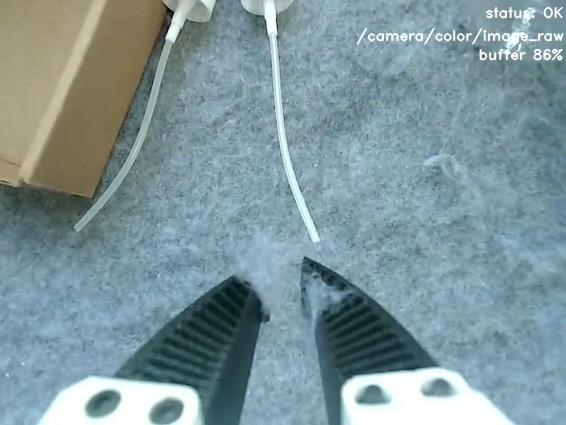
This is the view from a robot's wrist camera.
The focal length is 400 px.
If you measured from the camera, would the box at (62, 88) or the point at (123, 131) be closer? box at (62, 88)
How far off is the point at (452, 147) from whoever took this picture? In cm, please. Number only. 16.5
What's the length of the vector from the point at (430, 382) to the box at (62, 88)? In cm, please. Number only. 14.6
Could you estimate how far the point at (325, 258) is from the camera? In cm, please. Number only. 16.6
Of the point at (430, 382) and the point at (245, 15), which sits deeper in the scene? point at (245, 15)
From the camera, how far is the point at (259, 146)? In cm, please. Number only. 17.5
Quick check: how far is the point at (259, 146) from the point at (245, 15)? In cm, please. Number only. 6.1
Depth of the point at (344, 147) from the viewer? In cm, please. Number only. 17.0
